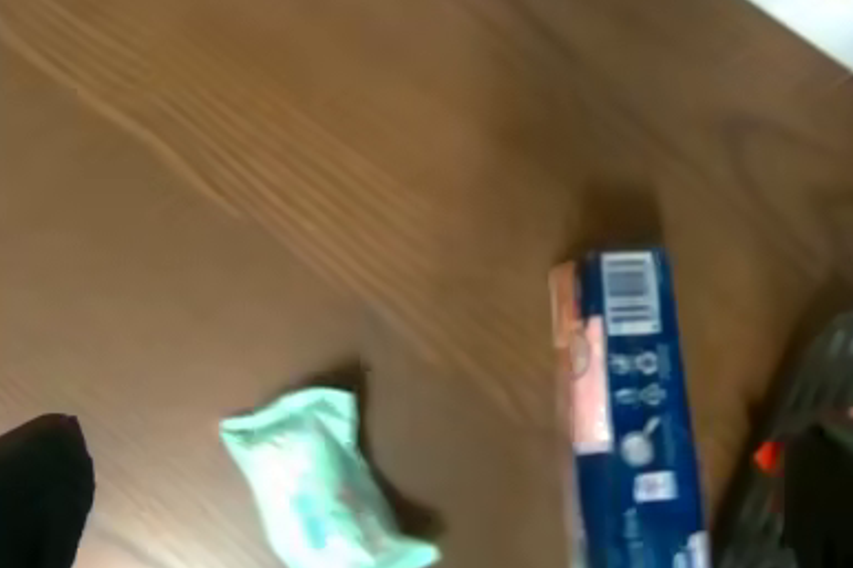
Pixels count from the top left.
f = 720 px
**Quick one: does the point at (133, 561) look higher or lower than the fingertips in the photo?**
Lower.

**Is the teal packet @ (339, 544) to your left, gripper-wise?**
Yes.

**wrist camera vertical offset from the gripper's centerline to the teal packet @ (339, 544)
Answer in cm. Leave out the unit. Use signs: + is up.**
-26.4

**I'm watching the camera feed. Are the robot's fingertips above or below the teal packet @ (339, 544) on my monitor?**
Above.

